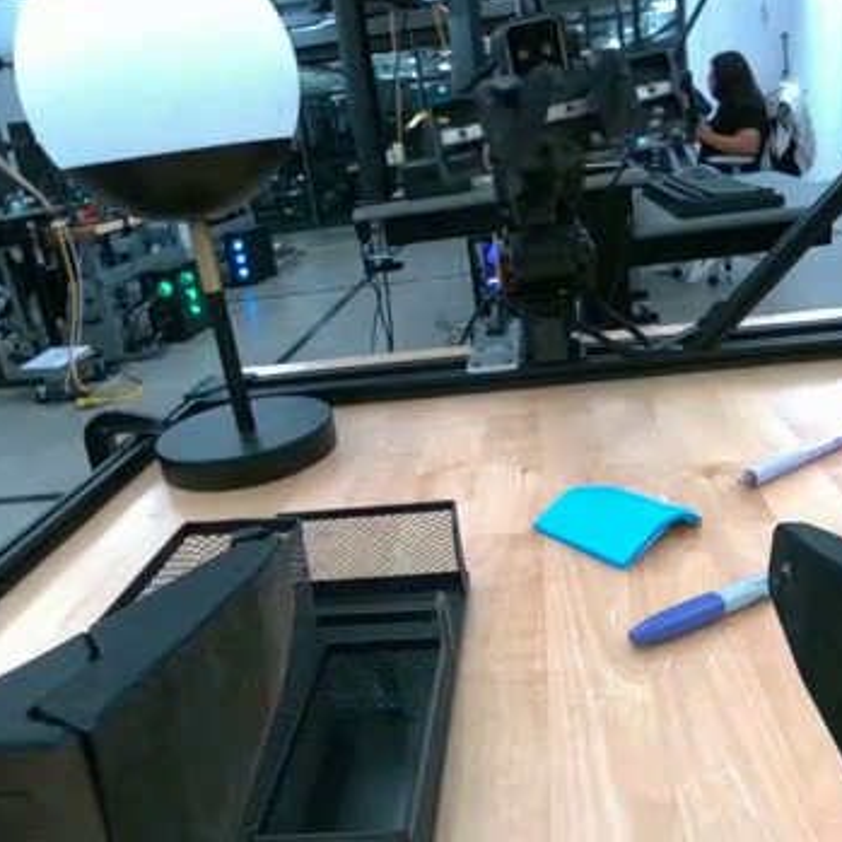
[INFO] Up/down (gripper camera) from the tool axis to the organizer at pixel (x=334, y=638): down
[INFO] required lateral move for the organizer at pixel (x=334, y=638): left
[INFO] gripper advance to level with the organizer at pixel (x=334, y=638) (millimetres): 242
